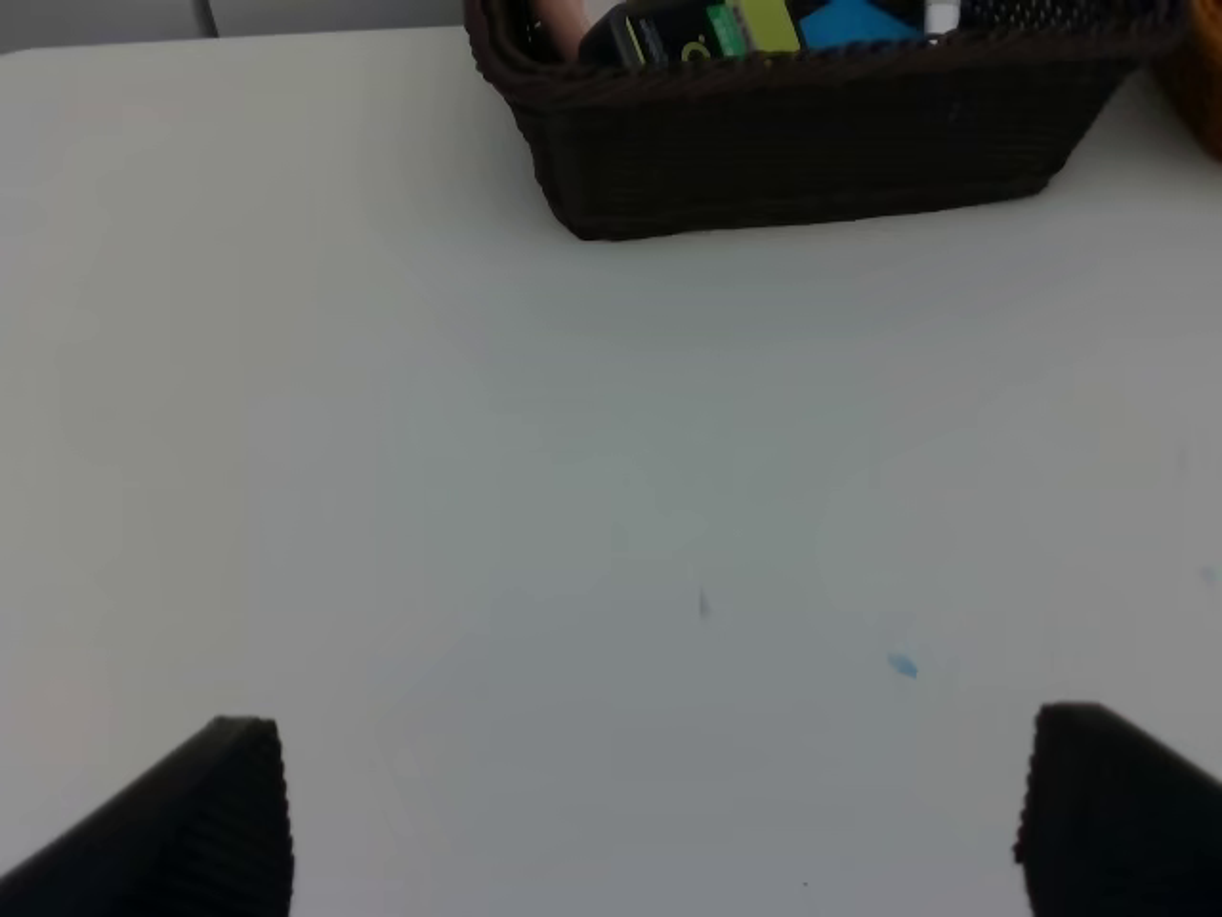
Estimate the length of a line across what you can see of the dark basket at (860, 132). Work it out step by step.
True span ≈ 25.1 cm
Edge pixels: (516, 119), (1093, 119)
Span in pixels = 1093 − 516 = 577 px
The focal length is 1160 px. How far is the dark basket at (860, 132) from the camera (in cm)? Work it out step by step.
Distance from the camera = focal length × true span ÷ span in pixels = 1160 × 25.1 ÷ 577 = 50.5 cm
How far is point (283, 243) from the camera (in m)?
0.55
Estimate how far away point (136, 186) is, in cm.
57.6
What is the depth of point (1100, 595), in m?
0.42
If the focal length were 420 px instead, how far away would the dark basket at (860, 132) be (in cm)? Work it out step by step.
Distance from the camera = focal length × true span ÷ span in pixels = 420 × 25.1 ÷ 577 = 18.3 cm
